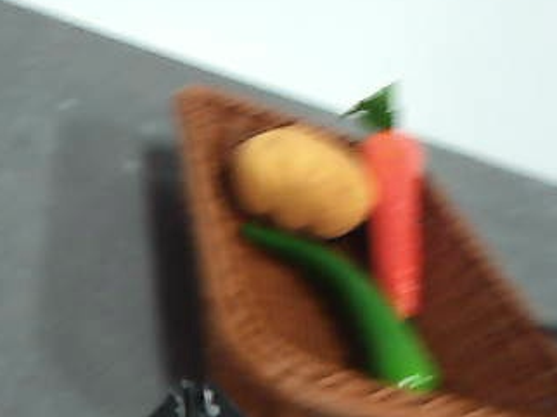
Q1. Which direction, right or left, would a robot push the orange carrot to get it to the yellow potato?
A1. left

Q2. is the pepper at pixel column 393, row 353 sitting to the right of the fingers? (Y/N)
A2. Y

Q3. Vertically in the image, from the orange carrot to the pepper: up or down?
A3. down

Q4. To put the yellow potato at the pepper, which way in the frame must it move? Answer with up or down.
A4. down

